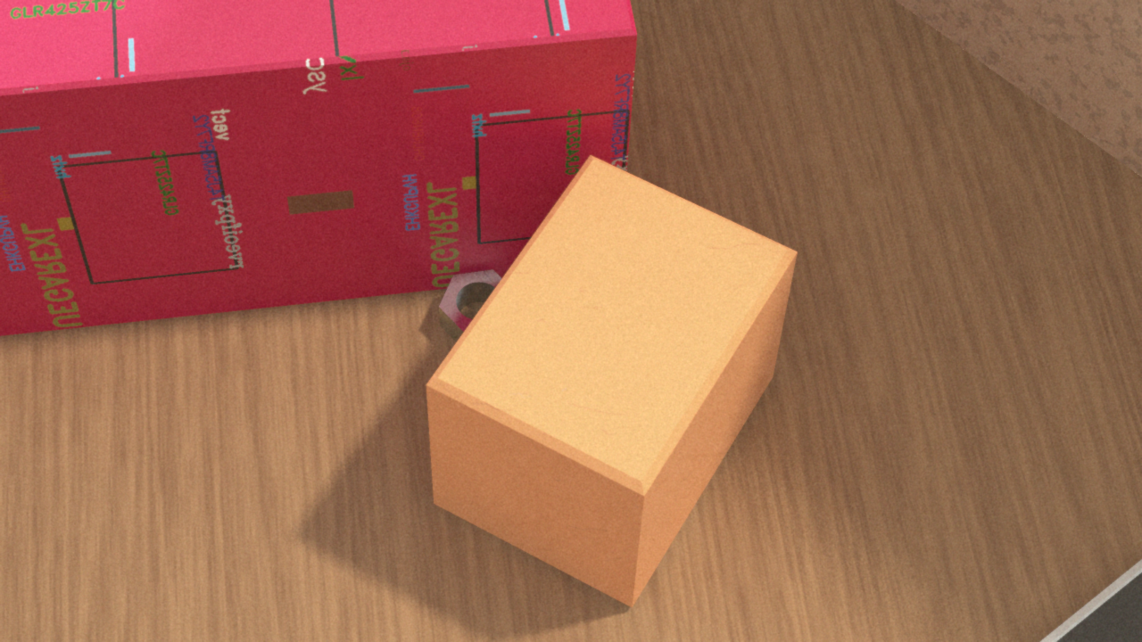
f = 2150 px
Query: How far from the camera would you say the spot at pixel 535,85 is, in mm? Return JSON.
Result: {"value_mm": 356}
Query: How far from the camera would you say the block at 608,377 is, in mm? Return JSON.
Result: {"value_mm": 344}
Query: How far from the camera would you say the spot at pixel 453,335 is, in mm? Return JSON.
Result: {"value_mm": 396}
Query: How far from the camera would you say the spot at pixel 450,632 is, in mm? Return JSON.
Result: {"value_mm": 366}
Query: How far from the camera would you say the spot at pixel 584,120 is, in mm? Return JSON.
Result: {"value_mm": 366}
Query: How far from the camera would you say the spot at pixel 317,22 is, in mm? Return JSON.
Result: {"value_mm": 348}
